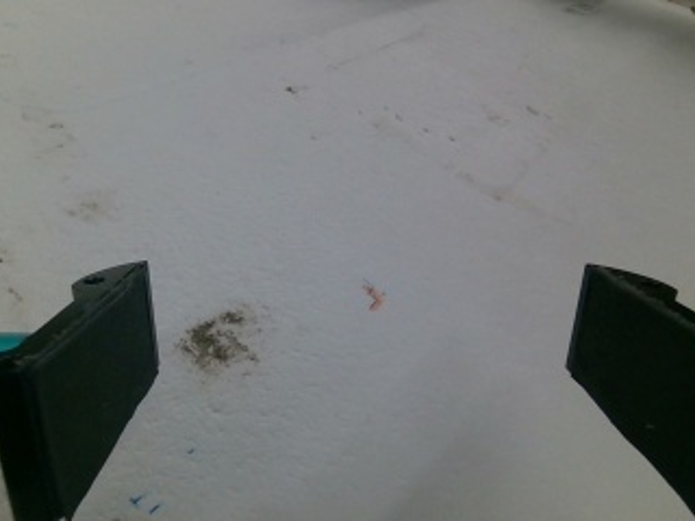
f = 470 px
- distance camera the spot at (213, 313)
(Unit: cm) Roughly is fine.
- 15 centimetres
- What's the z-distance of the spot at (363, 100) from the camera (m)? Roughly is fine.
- 0.26 metres
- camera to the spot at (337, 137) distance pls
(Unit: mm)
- 230 millimetres
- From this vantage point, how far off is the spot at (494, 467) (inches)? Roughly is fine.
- 5 inches
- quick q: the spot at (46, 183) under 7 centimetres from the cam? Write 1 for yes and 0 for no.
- 0
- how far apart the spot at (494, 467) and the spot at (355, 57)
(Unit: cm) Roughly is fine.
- 25 centimetres
